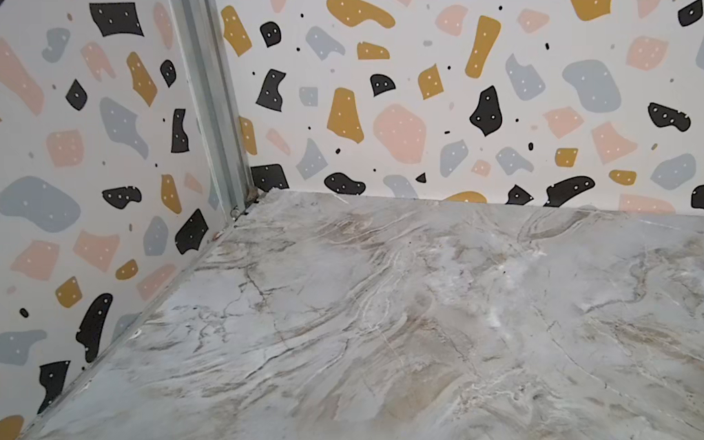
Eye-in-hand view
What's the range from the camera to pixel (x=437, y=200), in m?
0.493 m
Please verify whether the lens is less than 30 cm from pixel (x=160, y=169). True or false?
false
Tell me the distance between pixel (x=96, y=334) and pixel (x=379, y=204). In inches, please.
11.0 in
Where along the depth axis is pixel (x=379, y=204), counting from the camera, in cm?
49.5 cm
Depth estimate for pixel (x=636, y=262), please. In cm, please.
36.5 cm
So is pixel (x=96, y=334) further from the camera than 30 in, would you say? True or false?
false
